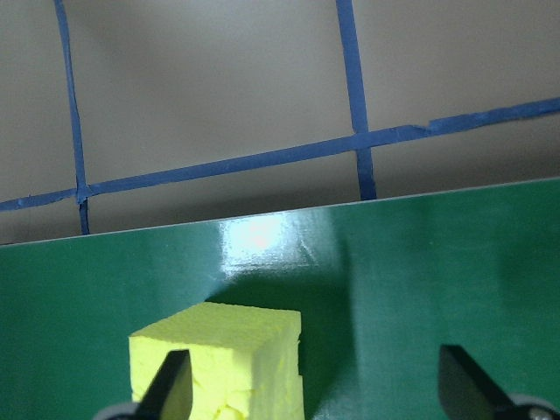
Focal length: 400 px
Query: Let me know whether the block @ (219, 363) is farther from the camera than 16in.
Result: No.
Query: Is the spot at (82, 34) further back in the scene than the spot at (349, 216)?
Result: Yes.
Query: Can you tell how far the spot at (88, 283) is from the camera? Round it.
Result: I'd say 10in.
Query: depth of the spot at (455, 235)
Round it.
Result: Roughly 7in from the viewpoint.
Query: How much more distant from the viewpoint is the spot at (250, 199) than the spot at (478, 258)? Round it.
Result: 4in more distance.
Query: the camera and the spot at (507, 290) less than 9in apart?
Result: Yes.
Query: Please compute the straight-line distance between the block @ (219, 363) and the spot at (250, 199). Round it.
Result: It's about 6in.
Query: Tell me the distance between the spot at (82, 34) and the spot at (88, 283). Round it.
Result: It's about 9in.
